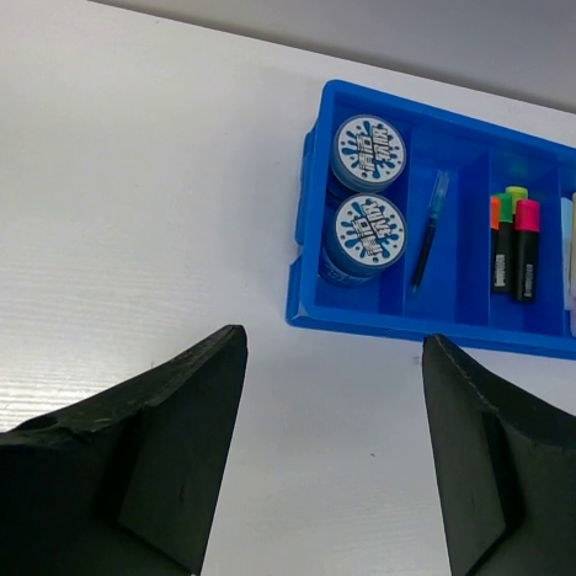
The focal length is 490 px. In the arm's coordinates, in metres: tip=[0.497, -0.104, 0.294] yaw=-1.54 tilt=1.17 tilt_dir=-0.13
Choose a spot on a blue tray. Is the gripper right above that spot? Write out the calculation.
Blue tray: pixel (486, 156)
Where the gripper would land: (229, 384)
Offset right in the picture ≈ 0.220 m
Offset up in the picture ≈ 0.217 m
Picture right, in the arm's axes = (cos(yaw), sin(yaw)) = (cos(-1.54), sin(-1.54)) = (0.031, -1.000)
Picture up, in the arm's axes = (-sin(yaw), cos(yaw)) = (1.000, 0.031)
Move = offset right · picture right + offset up · picture up = 0.220 · (0.031, -1.000) + 0.217 · (1.000, 0.031) = (0.224, -0.213) m
Goal = tip + move = (0.497, -0.104) + (0.224, -0.213) = (0.721, -0.317) m
Distance to move = √(0.224² + (-0.213)²) = 0.309 m
Lined up (within 0.02 m)? 0.309 ≥ 0.02, so no
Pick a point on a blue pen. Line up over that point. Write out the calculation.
Blue pen: pixel (442, 179)
Where the gripper would land: (229, 384)
Offset right in the picture ≈ 0.197 m
Offset up in the picture ≈ 0.211 m
Picture right, in the arm's axes = (cos(yaw), sin(yaw)) = (cos(-1.54), sin(-1.54)) = (0.031, -1.000)
Picture up, in the arm's axes = (-sin(yaw), cos(yaw)) = (1.000, 0.031)
Move = offset right · picture right + offset up · picture up = 0.197 · (0.031, -1.000) + 0.211 · (1.000, 0.031) = (0.217, -0.190) m
Goal = tip + move = (0.497, -0.104) + (0.217, -0.190) = (0.714, -0.294) m
Distance to move = √(0.217² + (-0.190)²) = 0.288 m
Lined up already (within 0.02 m)? 0.288 ≥ 0.02, so no
